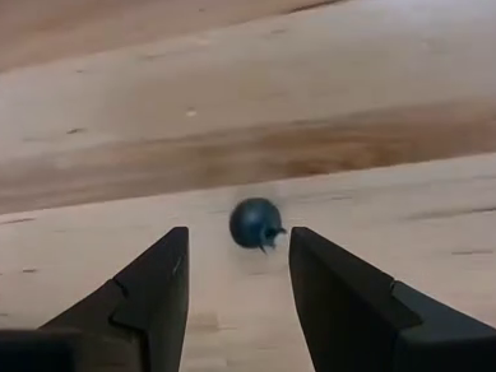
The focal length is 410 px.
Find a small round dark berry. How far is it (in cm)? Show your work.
Pixel: (255, 222)
Edges: (230, 234), (281, 217)
Size in the image = √((281 − 230)² + (234 − 217)²) = 54 px
Actual size ≈ 1.6 cm
Distance from the camera = focal length × actual size / size in the image = 410 × 1.6 / 54 = 12.1 cm
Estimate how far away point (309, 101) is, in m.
0.108
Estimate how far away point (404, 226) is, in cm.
12.0
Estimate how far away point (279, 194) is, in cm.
12.1
